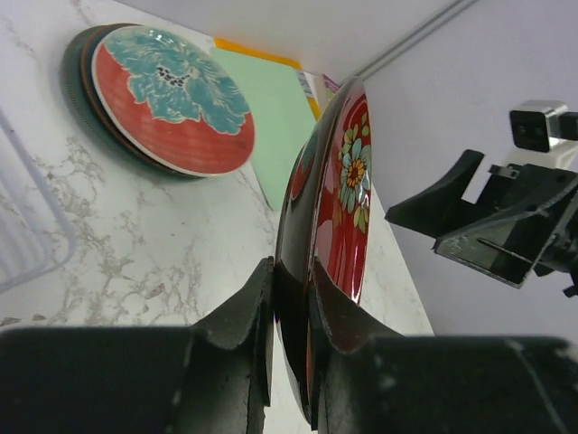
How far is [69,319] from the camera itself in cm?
31.0

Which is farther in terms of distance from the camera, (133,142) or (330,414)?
(133,142)

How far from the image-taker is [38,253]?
31.1 centimetres

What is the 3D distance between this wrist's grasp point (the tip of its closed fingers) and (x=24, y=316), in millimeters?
267

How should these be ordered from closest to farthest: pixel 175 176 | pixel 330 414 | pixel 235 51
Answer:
pixel 330 414
pixel 175 176
pixel 235 51

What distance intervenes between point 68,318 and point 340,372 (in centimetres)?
34.0

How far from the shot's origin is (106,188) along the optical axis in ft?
1.24

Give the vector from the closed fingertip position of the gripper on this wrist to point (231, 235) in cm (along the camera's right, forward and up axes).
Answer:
(-8.4, 33.5, -0.5)

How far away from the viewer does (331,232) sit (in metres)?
0.19

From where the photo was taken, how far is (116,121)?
1.198 feet

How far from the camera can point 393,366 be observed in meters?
0.03

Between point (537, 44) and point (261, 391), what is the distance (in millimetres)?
889

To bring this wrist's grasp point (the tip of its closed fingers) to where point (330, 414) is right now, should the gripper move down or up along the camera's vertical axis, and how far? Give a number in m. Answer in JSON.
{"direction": "down", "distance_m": 0.018}

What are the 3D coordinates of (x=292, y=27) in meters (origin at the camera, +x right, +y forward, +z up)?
(-0.004, 0.675, 0.365)

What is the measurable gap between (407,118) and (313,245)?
2.786 ft

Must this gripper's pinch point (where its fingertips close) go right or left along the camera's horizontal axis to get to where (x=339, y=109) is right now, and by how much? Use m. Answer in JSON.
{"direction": "right", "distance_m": 0.019}

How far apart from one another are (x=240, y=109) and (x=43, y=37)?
24.3cm

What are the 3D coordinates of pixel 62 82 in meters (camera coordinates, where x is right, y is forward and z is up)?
(-0.255, 0.385, 0.149)

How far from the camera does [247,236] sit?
505mm

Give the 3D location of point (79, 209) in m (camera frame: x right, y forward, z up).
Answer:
(-0.215, 0.350, 0.009)

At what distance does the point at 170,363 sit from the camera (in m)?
0.03

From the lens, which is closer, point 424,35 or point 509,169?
point 509,169

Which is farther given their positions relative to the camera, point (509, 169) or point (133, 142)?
point (133, 142)

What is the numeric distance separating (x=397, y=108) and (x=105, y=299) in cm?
79.2

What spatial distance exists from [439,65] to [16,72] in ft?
2.64

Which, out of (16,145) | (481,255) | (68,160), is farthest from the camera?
(68,160)

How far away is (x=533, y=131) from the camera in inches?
12.65
